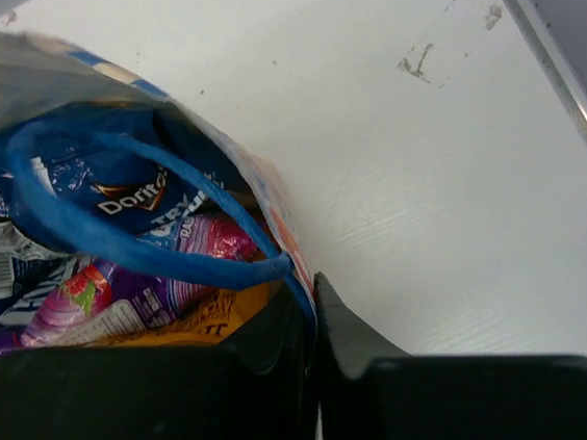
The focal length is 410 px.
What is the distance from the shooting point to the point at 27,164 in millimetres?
185

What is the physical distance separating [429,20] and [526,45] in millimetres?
87

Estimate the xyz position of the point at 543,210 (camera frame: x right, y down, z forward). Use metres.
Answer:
(0.209, -0.008, 0.331)

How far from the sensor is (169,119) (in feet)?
0.594

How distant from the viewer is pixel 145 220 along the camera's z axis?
7.98 inches

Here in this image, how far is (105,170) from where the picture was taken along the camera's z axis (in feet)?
0.592

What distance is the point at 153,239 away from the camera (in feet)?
0.671

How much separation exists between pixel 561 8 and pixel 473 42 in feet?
0.276

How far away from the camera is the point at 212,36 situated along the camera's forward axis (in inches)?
15.92

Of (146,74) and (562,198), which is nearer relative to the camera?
(562,198)

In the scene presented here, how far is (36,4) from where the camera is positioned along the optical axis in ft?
1.463

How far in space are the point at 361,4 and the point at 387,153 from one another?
14.6 cm

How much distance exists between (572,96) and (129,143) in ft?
1.186

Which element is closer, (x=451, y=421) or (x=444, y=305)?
(x=451, y=421)

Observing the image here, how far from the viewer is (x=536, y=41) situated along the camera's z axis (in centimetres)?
35.4

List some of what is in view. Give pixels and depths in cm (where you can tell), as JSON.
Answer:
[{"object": "metal rail", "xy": [563, 81], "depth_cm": 34.5}, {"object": "blue cord handle", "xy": [147, 259]}]

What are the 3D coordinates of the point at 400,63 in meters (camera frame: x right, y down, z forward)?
(0.097, -0.142, 0.368)

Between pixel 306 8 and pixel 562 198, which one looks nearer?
pixel 562 198
